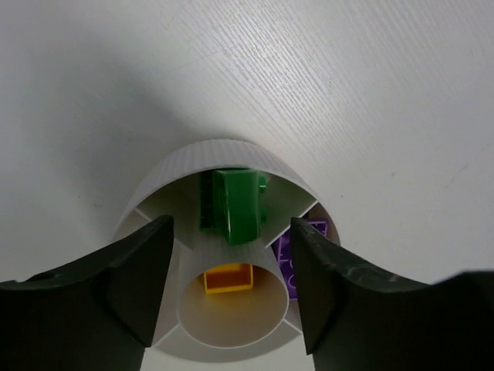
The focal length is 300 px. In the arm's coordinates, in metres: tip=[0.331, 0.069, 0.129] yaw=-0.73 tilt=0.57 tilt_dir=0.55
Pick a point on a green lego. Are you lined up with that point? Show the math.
Green lego: pixel (241, 205)
Spot straight below the gripper: (229, 220)
Gap right in the image: about 0.005 m
Gap up in the image: about 0.007 m
Image right, in the arm's axes = (cos(yaw), sin(yaw)) = (cos(-0.73), sin(-0.73)) = (0.745, -0.667)
Image up, in the arm's axes = (-sin(yaw), cos(yaw)) = (0.667, 0.745)
Move = gap right * image right + gap up * image up = 0.005 * (0.745, -0.667) + 0.007 * (0.667, 0.745) = (0.008, 0.002) m
Goal = tip + move = (0.331, 0.069) + (0.008, 0.002) = (0.339, 0.071) m
Length of the move = sqrt(0.008^2 + 0.002^2) = 0.008 m
Lined up (within 0.02 m)? 0.008 < 0.02, so yes
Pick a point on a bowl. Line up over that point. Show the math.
Bowl: pixel (225, 151)
Spot straight below the gripper: (229, 220)
Gap right in the image: about 0.003 m
Gap up in the image: about 0.025 m
Image right, in the arm's axes = (cos(yaw), sin(yaw)) = (cos(-0.73), sin(-0.73)) = (0.745, -0.667)
Image up, in the arm's axes = (-sin(yaw), cos(yaw)) = (0.667, 0.745)
Move = gap right * image right + gap up * image up = 0.003 * (0.745, -0.667) + 0.025 * (0.667, 0.745) = (0.019, 0.017) m
Goal = tip + move = (0.331, 0.069) + (0.019, 0.017) = (0.350, 0.086) m
Length of the move = sqrt(0.019^2 + 0.017^2) = 0.025 m
Lined up already (within 0.02 m)? 0.025 >= 0.02, so no
